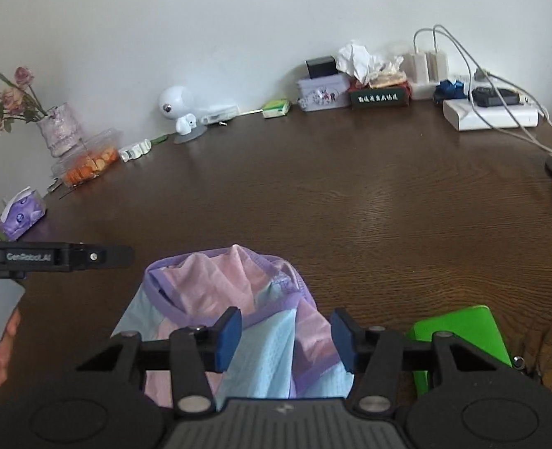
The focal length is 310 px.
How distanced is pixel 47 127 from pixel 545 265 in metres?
1.17

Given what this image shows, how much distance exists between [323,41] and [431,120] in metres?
0.29

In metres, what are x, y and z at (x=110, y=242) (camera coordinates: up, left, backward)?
(-0.024, 0.252, -0.419)

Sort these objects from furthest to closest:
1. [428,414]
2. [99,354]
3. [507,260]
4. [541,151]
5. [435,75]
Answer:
[435,75], [541,151], [507,260], [99,354], [428,414]

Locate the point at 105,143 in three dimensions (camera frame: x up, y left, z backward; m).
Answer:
(0.233, 0.480, -0.755)

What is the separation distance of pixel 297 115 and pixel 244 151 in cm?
15.0

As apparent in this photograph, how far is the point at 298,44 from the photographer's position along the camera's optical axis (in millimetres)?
566

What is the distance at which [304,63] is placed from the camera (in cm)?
59.3

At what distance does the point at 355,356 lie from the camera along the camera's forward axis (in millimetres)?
85

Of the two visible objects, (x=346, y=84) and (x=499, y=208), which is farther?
(x=346, y=84)

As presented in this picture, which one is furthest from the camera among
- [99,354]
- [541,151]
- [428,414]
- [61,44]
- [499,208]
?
[61,44]

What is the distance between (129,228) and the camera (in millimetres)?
432

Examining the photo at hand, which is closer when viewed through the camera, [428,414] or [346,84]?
[428,414]

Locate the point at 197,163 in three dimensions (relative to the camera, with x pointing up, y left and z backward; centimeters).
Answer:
(11.3, 14.4, -54.3)

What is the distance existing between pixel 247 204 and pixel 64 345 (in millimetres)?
285

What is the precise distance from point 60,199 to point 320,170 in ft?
2.58

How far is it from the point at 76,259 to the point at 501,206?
1.231 feet

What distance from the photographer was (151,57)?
0.66 m

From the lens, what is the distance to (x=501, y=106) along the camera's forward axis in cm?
34.3

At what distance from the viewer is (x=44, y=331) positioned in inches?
12.05

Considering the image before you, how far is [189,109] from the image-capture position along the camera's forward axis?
0.66 m

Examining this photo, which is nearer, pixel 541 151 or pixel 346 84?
pixel 541 151

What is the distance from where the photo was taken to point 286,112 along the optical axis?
611 mm
